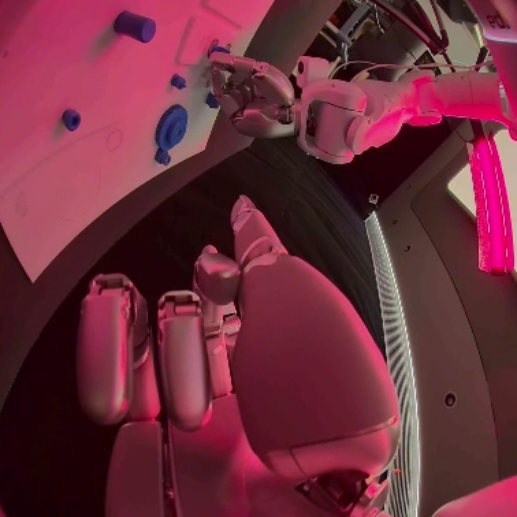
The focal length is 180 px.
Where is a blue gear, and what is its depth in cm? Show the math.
Location: (171, 126)
Opposite edges: (161, 148), (182, 107)
Size in the image = sqrt((182 - 161)**2 + (148 - 107)**2) = 46 px
Actual size ~ 5.7 cm
Depth = focal length * actual size / size in the image = 180 * 5.7 / 46 = 22.3 cm
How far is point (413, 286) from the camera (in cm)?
147.4
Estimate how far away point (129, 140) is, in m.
0.171
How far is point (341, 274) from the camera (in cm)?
147.2
